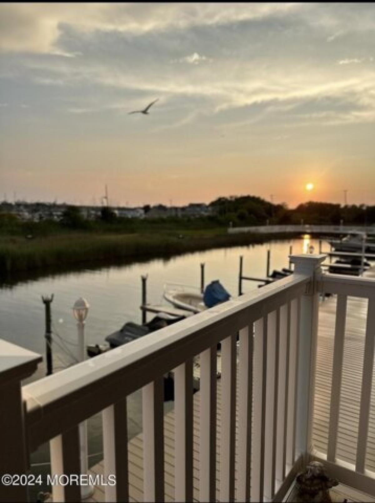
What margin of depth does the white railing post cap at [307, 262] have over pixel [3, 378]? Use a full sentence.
Along the viewing axis, the white railing post cap at [307, 262] lies beyond pixel [3, 378] by 121 centimetres.

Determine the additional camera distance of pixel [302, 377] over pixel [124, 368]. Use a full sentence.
Relative to pixel [124, 368], pixel [302, 377] is further back by 107 centimetres.

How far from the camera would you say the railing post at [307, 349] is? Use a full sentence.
Measured from the camera, the railing post at [307, 349] is 281 centimetres away.

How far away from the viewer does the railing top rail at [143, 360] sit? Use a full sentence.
As far as I can tell, the railing top rail at [143, 360] is 182 centimetres from the camera.

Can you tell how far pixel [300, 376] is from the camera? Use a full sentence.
The distance between the camera and pixel [300, 376] comes out to 284 centimetres.

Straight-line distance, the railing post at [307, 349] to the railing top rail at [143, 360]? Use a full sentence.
A straight line from the railing post at [307, 349] to the railing top rail at [143, 360] would be 129 centimetres long.

